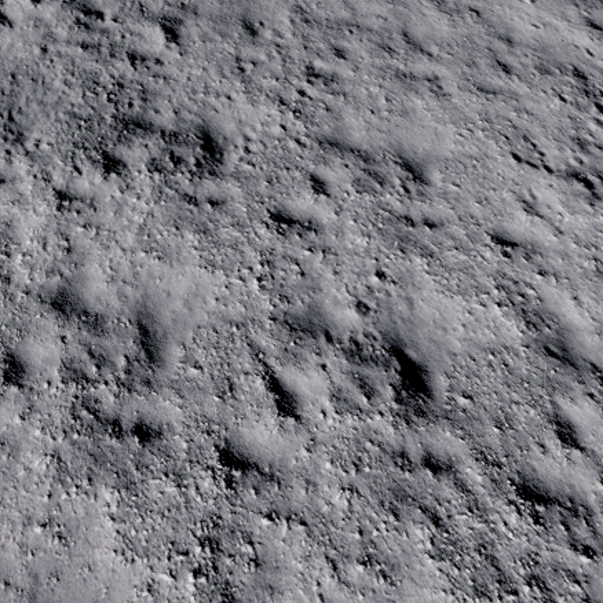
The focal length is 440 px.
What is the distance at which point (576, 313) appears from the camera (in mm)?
7185

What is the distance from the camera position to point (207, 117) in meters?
9.25

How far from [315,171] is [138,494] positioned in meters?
6.10

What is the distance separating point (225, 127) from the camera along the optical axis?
9.13 metres

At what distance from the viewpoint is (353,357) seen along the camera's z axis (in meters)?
7.03

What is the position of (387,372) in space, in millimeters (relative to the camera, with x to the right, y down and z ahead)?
(1358, 1064, 6906)

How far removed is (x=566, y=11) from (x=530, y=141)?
17.2 feet

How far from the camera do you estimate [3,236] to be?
26.8 ft

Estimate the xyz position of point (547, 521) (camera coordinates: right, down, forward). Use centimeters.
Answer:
(328, 288, 598)

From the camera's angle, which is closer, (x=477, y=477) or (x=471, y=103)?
(x=477, y=477)

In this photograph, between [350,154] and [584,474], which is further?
[350,154]

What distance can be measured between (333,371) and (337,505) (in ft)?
5.93

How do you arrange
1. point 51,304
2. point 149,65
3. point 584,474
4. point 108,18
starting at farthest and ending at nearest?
point 108,18, point 149,65, point 51,304, point 584,474

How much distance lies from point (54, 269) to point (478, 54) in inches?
408

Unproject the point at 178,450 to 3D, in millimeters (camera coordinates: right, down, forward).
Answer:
(-1682, 2034, 6580)

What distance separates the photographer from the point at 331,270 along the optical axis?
7674 millimetres

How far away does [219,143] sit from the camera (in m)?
8.95

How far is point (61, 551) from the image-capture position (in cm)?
616

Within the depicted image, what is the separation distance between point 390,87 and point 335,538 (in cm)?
882

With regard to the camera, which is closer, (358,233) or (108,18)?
(358,233)

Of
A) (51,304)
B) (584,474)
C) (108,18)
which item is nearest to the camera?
(584,474)

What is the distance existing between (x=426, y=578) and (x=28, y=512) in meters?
5.16

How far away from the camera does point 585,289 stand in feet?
24.1
